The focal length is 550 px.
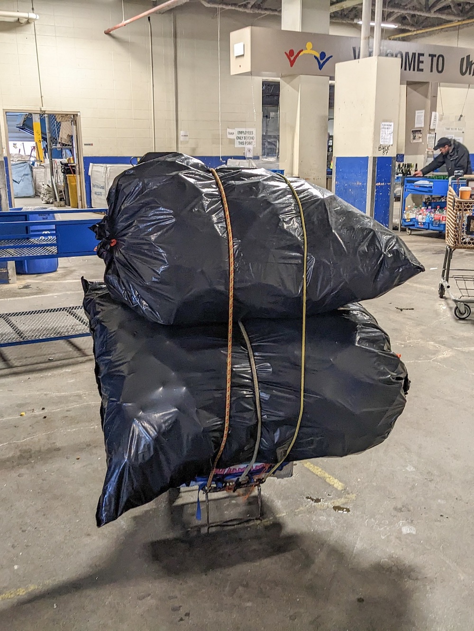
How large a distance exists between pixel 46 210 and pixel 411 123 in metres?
8.57

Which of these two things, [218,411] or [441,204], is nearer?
[218,411]

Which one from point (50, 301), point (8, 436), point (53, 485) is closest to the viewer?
point (53, 485)

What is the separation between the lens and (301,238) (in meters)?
1.62

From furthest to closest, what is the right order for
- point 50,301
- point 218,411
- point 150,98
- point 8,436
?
point 150,98
point 50,301
point 8,436
point 218,411

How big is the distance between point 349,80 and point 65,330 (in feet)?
19.1

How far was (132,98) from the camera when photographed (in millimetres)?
11422

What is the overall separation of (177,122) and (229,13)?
2.67 m

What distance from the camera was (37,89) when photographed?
10.6 m

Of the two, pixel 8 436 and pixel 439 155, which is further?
pixel 439 155

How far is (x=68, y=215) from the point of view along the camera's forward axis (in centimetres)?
910

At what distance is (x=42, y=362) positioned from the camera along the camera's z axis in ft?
12.2

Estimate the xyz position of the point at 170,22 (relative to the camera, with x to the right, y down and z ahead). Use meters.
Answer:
(-1.39, -6.15, 11.50)

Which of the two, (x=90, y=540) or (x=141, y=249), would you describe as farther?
(x=90, y=540)

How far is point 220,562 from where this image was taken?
5.97ft

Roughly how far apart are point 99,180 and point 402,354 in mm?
8245

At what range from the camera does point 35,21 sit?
10164 millimetres

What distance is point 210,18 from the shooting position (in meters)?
11.9

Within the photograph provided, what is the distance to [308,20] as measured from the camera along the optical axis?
346 inches

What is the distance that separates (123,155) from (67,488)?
10.4 m

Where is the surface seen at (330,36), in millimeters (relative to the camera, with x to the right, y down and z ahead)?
(1427, -4248, 8359)

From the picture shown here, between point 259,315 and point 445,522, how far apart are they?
1.12 m

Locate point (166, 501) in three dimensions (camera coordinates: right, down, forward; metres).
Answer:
(-0.28, 0.73, 2.16)
